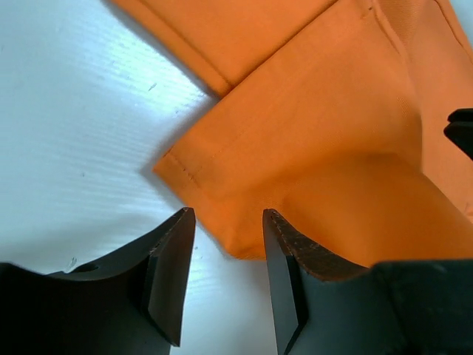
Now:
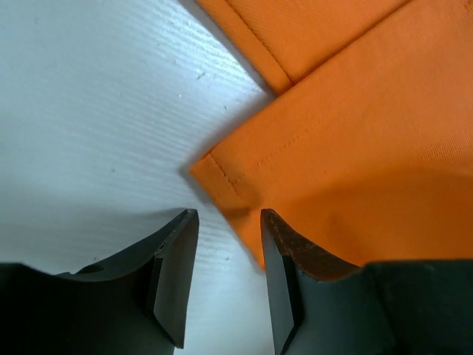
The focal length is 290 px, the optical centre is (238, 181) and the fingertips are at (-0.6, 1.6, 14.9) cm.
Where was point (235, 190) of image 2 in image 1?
[196, 183]
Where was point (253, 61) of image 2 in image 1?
[195, 71]
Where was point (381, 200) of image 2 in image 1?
[322, 181]
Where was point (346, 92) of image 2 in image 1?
[278, 91]
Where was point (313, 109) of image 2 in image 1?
[252, 107]
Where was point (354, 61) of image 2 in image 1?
[280, 65]
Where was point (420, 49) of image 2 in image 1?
[332, 53]
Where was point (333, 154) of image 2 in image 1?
[275, 145]
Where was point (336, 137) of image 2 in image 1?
[275, 130]
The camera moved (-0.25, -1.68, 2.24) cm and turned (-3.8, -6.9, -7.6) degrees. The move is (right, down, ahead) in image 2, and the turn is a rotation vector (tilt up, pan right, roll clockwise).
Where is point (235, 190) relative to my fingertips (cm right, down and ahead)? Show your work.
Same point in image 1: (196, 183)
Lens distortion: small
Corrected for the turn = (196, 183) rotated by (3.8, 6.9, 7.6) degrees = (232, 161)
Disparity in y = 161 − 190 = -29 px
Pixels from centre = 161 − 181 = -20 px
Depth = (focal length × move down − pixels from centre × move ahead) ÷ disparity = (290 × (-1.68) − (-20) × 2.24) ÷ (-29) = (-487.2 − (-44.8)) ÷ (-29) = -442.4 ÷ (-29) = 15.3 cm
Right of the camera = (x − centre x) × depth ÷ focal length = (235 − 238) × 15.3 ÷ 290 = -0.2 cm
Down from the camera = (y − centre y) × depth ÷ focal length = (190 − 181) × 15.3 ÷ 290 = 0.5 cm
Offset = (right, down, depth) − fingertips = (-0.2, 0.5, 15.3) − (-0.6, 1.6, 14.9) = (0.4, -1.1, 0.4) cm
Is that point where the fingertips would close? maybe
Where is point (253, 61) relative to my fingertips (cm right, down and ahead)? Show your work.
Same point in image 1: (195, 71)
Lens distortion: small
Corrected for the turn = (195, 71) rotated by (3.8, 6.9, 7.6) degrees = (246, 47)
Disparity in y = 47 − 61 = -14 px
Pixels from centre = 47 − 181 = -134 px
Depth = (focal length × move down − pixels from centre × move ahead) ÷ disparity = (290 × (-1.68) − (-134) × 2.24) ÷ (-14) = (-487.2 − (-300.16)) ÷ (-14) = -187.04 ÷ (-14) = 13.4 cm
Right of the camera = (x − centre x) × depth ÷ focal length = (253 − 238) × 13.4 ÷ 290 = 0.7 cm
Down from the camera = (y − centre y) × depth ÷ focal length = (61 − 181) × 13.4 ÷ 290 = -5.5 cm
Offset = (right, down, depth) − fingertips = (0.7, -5.5, 13.4) − (-0.6, 1.6, 14.9) = (1.3, -7.1, -1.5) cm
Is that point where the fingertips would close? no
